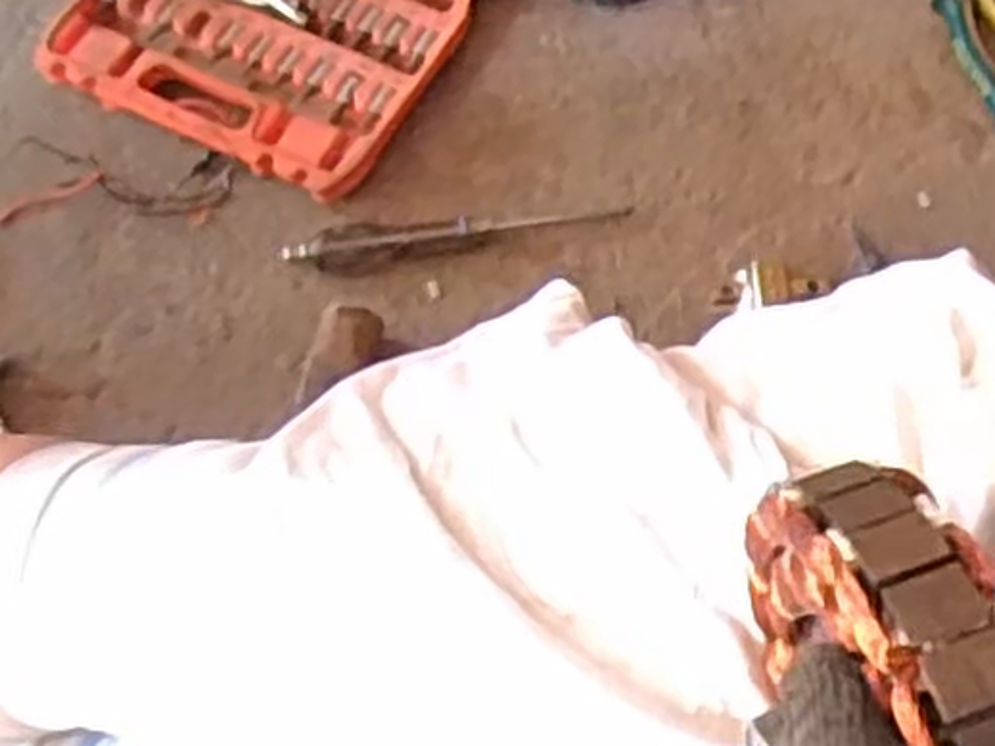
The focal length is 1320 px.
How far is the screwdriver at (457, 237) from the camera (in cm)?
81.9
